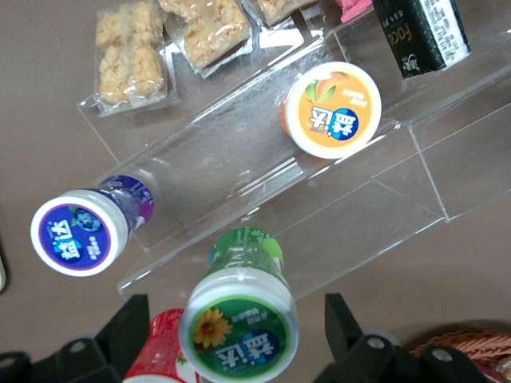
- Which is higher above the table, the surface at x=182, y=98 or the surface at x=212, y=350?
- The surface at x=212, y=350 is higher.
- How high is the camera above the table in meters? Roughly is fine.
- It's 0.35 meters up.
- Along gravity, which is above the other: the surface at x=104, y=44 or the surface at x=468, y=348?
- It's the surface at x=468, y=348.
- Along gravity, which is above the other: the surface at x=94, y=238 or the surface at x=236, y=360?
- The surface at x=236, y=360 is higher.
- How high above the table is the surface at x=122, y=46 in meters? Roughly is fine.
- Its height is 0.04 meters.
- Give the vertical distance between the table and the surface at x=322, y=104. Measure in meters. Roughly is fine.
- Its height is 0.17 meters.
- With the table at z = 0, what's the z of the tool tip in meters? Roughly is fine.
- The tips are 0.21 meters up.
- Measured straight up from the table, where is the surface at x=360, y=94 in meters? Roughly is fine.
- It's 0.17 meters up.
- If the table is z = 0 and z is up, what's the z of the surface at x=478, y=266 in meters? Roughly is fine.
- It's 0.00 meters up.
